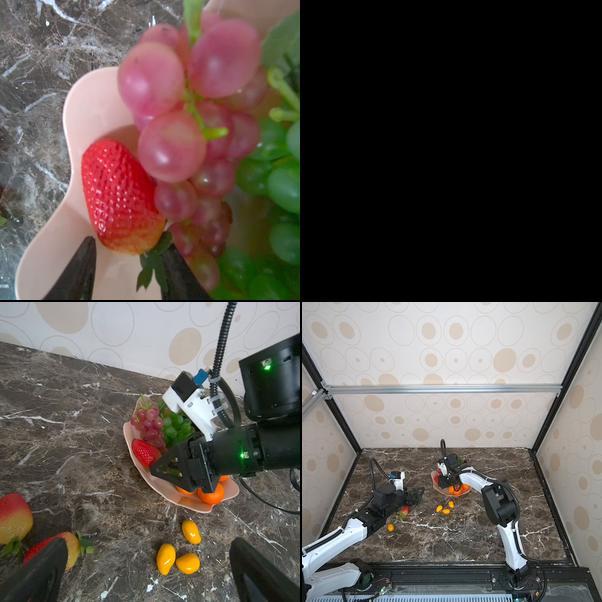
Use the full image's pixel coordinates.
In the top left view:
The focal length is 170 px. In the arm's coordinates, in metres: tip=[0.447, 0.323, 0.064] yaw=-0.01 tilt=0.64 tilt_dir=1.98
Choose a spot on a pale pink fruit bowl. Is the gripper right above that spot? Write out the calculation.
Pale pink fruit bowl: at (89, 109)
Spot straight below the gripper: (124, 243)
Error right in the picture: about -0.013 m
Error up in the picture: about 0.069 m
Picture right, in the arm's axes = (cos(yaw), sin(yaw)) = (cos(-0.01), sin(-0.01)) = (1.000, -0.010)
Picture up, in the arm's axes = (-sin(yaw), cos(yaw)) = (0.010, 1.000)
Move = error right * picture right + error up * picture up = -0.013 * (1.000, -0.010) + 0.069 * (0.010, 1.000) = (-0.012, 0.069) m
New position = tip + move = (0.447, 0.323) + (-0.012, 0.069) = (0.435, 0.392) m
Distance to move = sqrt((-0.012)^2 + 0.069^2) = 0.070 m
Lined up (within 0.02 m)? 0.070 >= 0.02, so no
